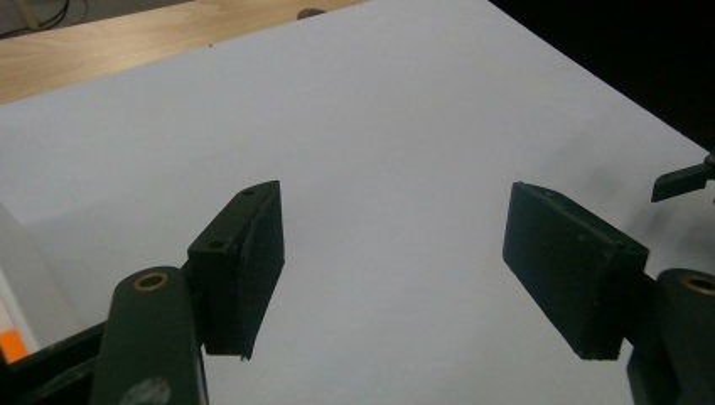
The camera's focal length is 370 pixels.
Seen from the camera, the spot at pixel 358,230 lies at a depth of twenty-seven centimetres.
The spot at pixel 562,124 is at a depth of forty centimetres.
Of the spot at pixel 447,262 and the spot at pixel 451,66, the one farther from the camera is the spot at pixel 451,66.
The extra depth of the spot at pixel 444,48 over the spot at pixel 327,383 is twenty-two centimetres.
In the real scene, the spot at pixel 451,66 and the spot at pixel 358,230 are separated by twenty-five centimetres, point to point.
